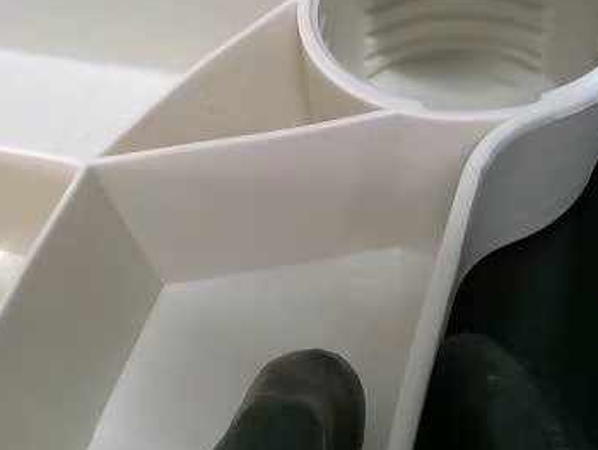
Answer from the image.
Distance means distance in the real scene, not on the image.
I'm wondering how far point (298, 21) is from point (571, 192). Roughly is fine. Say it as you would aloud. Two inches
I'm wondering how far point (16, 192) is from point (236, 117). Roughly is fine. Say it as you would aloud. Two inches
Find the depth of point (571, 192). Roughly is fine. Say it as you would aloud. Five inches
From where this photo was taken, how far away is point (236, 117)? Roughly is fine. Say it as you would aloud. Five inches
depth from camera for point (597, 171)
Roughly is fine. Say it as you would aloud. Five inches
Find the distance between point (578, 206) and the camera. Roughly is fine. Say it as you would aloud. Five inches
Please tell me the depth of point (270, 50) as seen from the camera. Roughly is fine. Say it as you would aloud. Five inches
Give me the depth of point (16, 192). Roughly is fine. Say it as you would aloud. Five inches
